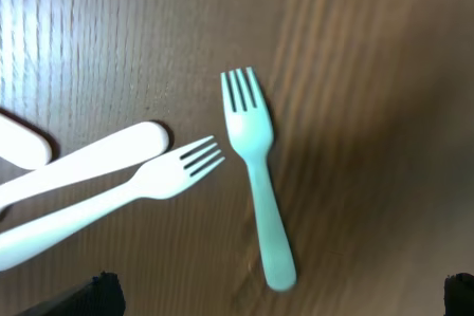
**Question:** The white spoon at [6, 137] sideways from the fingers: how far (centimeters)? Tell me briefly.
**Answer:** Maybe 15.2 centimeters left.

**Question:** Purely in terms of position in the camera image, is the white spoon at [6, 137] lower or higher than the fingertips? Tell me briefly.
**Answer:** The white spoon at [6, 137] is higher in the camera image.

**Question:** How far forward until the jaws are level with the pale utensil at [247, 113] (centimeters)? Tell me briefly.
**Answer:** The pale utensil at [247, 113]: 13.2 centimeters.

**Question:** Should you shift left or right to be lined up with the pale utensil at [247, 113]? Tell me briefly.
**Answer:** left

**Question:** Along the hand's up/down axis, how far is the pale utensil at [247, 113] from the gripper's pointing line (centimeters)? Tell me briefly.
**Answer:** 1.1 centimeters up relative to the gripper axis.

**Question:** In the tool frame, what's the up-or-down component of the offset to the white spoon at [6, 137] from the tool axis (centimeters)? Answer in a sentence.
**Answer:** I'd say 0.5 centimeters up.

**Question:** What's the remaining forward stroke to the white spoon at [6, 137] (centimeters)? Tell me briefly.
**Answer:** The white spoon at [6, 137]: 10.8 centimeters.

